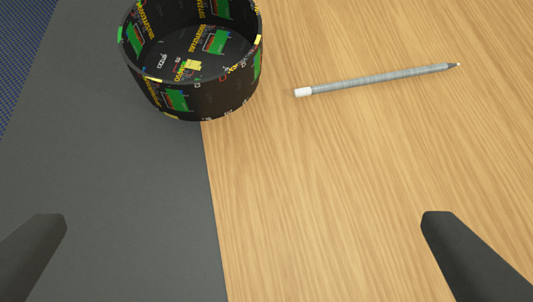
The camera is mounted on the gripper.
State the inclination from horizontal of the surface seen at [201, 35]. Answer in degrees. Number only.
0
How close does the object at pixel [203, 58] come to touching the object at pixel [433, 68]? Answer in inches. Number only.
1.2
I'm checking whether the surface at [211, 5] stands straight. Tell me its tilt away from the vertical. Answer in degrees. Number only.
2
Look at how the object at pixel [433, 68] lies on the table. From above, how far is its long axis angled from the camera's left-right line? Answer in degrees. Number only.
12
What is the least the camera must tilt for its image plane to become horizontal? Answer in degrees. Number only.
28
